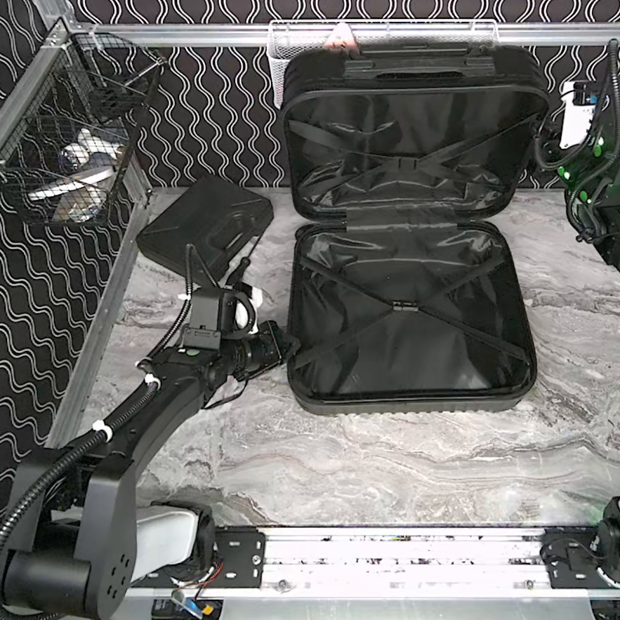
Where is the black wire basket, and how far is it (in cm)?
(61, 152), 85.4 cm
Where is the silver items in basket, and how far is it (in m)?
(78, 195), 0.841 m
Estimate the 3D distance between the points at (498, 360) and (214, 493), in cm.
52.2
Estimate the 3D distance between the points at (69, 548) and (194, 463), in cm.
43.0
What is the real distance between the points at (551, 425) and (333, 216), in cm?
55.1
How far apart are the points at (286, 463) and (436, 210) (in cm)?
54.6
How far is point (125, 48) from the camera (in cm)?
94.3
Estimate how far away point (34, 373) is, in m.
0.872
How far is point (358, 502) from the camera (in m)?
0.812
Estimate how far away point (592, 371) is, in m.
0.946
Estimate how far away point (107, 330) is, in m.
1.027
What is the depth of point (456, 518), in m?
0.799
